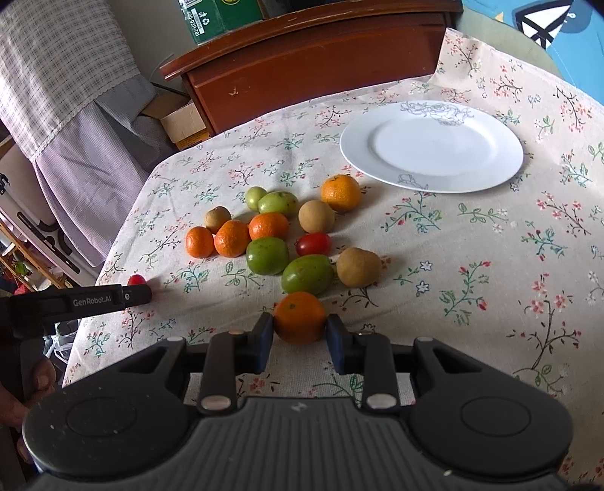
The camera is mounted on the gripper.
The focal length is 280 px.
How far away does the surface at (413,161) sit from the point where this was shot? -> Maybe 25.1 cm.
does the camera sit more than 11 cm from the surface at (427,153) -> Yes.
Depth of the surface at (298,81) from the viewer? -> About 38.4 cm.
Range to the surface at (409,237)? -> Roughly 19.9 cm.
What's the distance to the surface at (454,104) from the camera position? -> I'd estimate 28.9 cm.
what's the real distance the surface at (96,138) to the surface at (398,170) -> Straight line: 59.0 cm.
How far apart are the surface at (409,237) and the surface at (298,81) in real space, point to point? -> It comes to 33.0 cm.
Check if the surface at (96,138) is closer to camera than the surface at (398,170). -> No.
